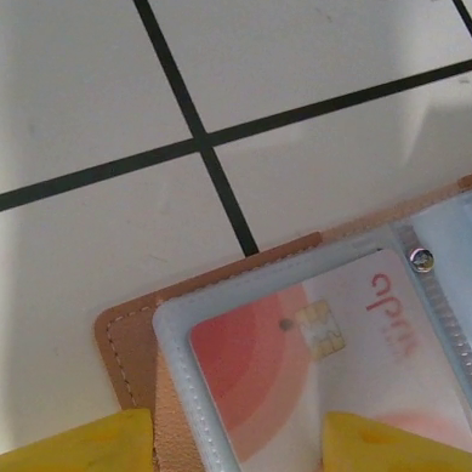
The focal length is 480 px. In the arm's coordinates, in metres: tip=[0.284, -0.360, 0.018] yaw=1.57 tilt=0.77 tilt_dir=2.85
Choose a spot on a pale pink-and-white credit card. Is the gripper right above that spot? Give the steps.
Pale pink-and-white credit card: at (327, 368)
Going straight down, the gripper lands at: (235, 435)
Offset right in the picture ≈ 0.020 m
Offset up in the picture ≈ 0.013 m
Picture right, in the arm's axes = (cos(yaw), sin(yaw)) = (cos(1.57), sin(1.57)) = (0.001, 1.000)
Picture up, in the arm's axes = (-sin(yaw), cos(yaw)) = (-1.000, 0.001)
Move = offset right × picture right + offset up × picture up = 0.020 × (0.001, 1.000) + 0.013 × (-1.000, 0.001) = (-0.013, 0.020) m
New position = tip + move = (0.284, -0.360) + (-0.013, 0.020) = (0.271, -0.340) m
Length of the move = √((-0.013)² + 0.020²) = 0.024 m
Lined up (within 0.02 m)? 0.024 ≥ 0.02, so no
